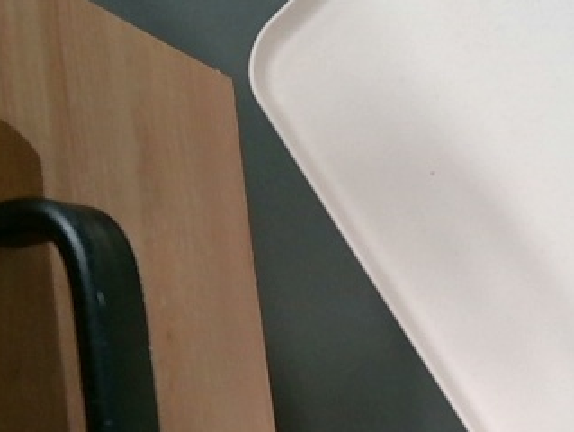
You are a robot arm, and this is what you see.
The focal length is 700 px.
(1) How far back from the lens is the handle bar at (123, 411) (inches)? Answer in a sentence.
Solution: Along the camera's viewing axis, the handle bar at (123, 411) is 4.9 inches out.
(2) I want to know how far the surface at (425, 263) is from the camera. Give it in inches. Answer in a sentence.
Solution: Along the camera's viewing axis, the surface at (425, 263) is 15.0 inches out.
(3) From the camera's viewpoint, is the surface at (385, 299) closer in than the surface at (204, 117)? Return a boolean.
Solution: false
